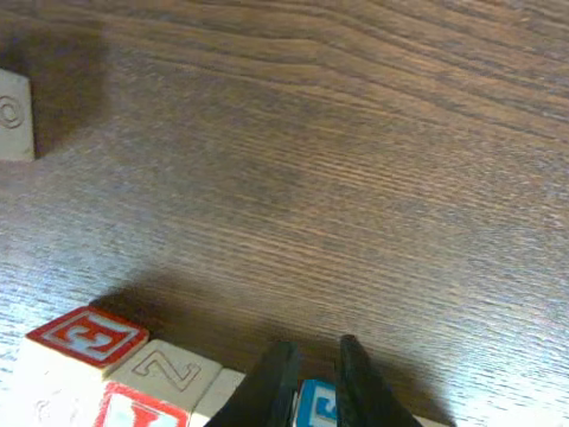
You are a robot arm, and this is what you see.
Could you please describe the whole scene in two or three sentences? Several blocks marked with letters or numbers, with white, red and blue faces, sit along the bottom of a brown wood-grain surface. Dark gripper fingers reach in from the bottom edge by a blue-faced block. Another pale block is partly visible at the left edge, and the rest of the surface is clear.
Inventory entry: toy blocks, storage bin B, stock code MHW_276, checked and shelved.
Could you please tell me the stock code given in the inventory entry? MHW_276
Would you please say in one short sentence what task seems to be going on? A gripper seems to be picking up or placing a block in a row.
What distance is there between the surface at <383, 118> and the blue-faced block at <317, 406>? (in meters) 0.102
How far do you reckon the surface at <362, 250> is from the surface at <268, 44>? (in meters) 0.079
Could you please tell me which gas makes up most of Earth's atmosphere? Nitrogen
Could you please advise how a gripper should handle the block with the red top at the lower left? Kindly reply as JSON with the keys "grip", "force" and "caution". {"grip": "close on two opposite side faces", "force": "gentle but firm", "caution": "avoid knocking the neighbouring block"}
Measure the straight-line distance from the surface at <242, 390> to the surface at <528, 318>. (in meters) 0.111
Distance from camera to the surface at <362, 250>: does it exceed 0.08 meters? yes
